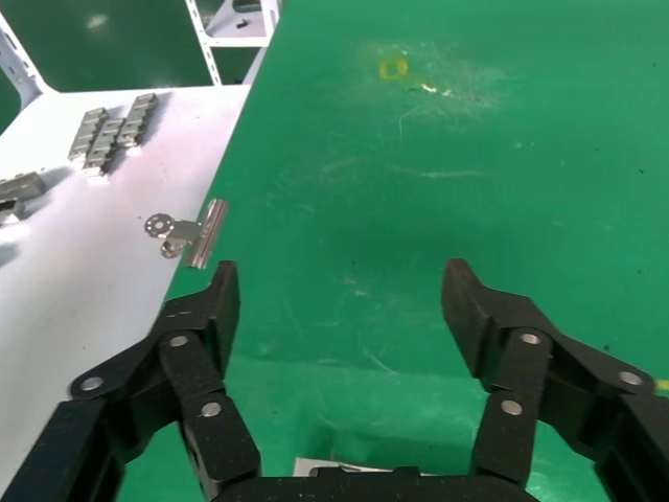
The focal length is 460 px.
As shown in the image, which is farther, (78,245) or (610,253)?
(78,245)

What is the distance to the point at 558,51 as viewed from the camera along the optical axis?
50.6 centimetres

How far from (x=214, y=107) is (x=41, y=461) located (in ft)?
2.249

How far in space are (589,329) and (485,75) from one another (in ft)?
0.977

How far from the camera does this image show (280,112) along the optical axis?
1.589 ft

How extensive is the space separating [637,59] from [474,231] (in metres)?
0.295

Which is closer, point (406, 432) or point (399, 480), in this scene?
point (399, 480)

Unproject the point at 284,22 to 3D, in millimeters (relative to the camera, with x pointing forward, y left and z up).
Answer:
(598, 66, 302)

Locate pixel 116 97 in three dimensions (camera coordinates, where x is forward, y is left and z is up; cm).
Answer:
(74.2, 36.5, 25.7)

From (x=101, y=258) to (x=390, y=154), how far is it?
356 mm

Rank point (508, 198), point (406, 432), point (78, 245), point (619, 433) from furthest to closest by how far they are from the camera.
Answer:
point (78, 245) > point (508, 198) > point (406, 432) > point (619, 433)

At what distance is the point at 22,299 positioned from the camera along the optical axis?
0.494m

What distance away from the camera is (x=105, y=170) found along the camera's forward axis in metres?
0.624

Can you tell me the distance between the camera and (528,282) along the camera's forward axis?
338 millimetres

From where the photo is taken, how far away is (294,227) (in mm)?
388

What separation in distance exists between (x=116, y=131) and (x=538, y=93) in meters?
0.566

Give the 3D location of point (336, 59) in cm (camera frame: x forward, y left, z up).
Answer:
(53.6, -0.1, 22.5)

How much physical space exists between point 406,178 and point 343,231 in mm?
80

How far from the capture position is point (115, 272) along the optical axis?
0.511 m

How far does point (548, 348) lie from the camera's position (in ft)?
0.374

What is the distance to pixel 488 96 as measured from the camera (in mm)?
470

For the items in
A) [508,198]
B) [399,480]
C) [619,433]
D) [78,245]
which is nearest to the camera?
[399,480]
